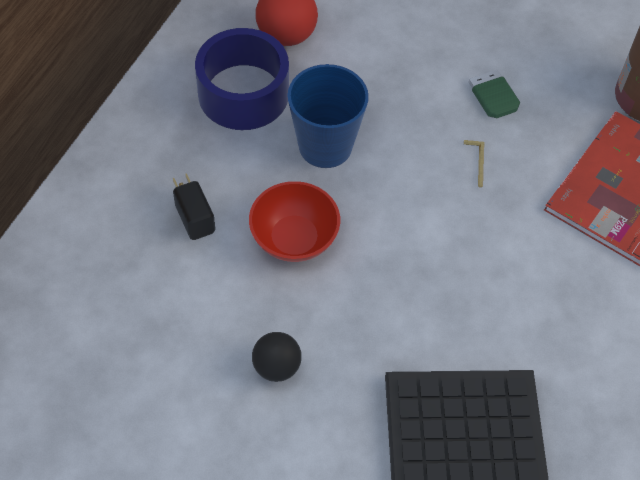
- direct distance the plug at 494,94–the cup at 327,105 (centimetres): 17.7
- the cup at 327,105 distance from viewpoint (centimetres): 108.4
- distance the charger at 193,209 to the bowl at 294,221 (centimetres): 9.8
